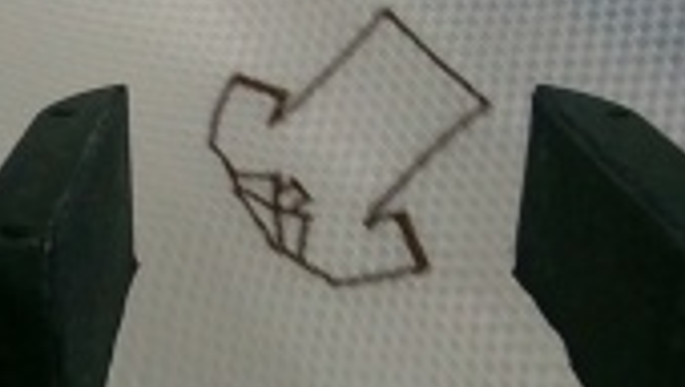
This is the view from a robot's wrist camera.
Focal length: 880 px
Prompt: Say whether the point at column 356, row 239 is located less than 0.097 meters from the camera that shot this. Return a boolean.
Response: False

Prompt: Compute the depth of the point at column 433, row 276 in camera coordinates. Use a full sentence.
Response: From the lens, the point at column 433, row 276 is about 0.197 meters away.

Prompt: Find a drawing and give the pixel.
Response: column 332, row 159

